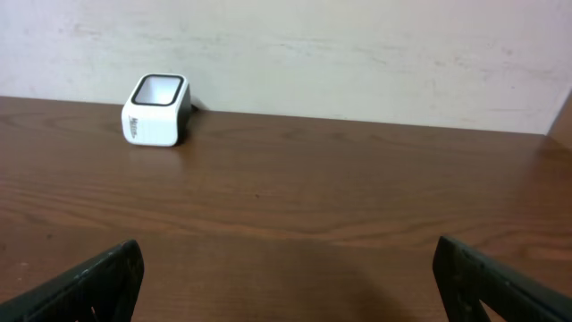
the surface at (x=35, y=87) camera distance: 59.9 centimeters
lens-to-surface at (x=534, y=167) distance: 48.1 centimeters
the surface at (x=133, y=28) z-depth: 53.2 centimeters
